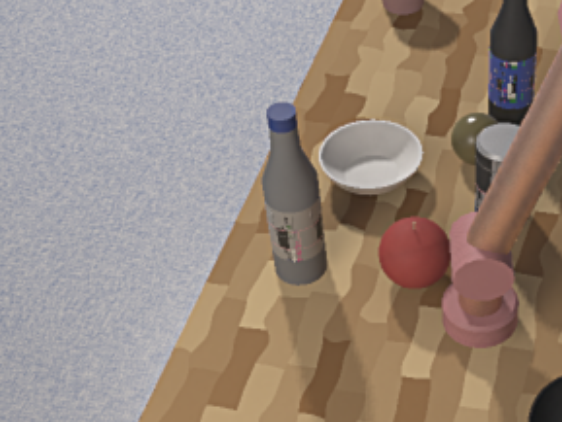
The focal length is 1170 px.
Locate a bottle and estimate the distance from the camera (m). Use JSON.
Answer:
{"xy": [292, 203], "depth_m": 1.258}

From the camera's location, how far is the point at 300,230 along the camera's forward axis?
1287 mm

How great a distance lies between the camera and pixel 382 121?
4.863 feet

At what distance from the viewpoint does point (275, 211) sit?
127.4cm

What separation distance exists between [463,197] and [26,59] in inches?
67.97

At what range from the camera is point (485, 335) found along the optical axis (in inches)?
48.54

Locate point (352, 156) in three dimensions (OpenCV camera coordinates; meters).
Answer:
(0.090, -0.069, 1.486)

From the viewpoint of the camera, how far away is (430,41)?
5.437ft

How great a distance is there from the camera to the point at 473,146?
141.8cm

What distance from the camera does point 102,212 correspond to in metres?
2.497

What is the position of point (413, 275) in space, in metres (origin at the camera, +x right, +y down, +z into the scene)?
(0.144, 0.070, 1.279)

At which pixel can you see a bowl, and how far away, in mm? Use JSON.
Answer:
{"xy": [370, 156], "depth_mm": 1487}

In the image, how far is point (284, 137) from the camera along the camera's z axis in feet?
3.985
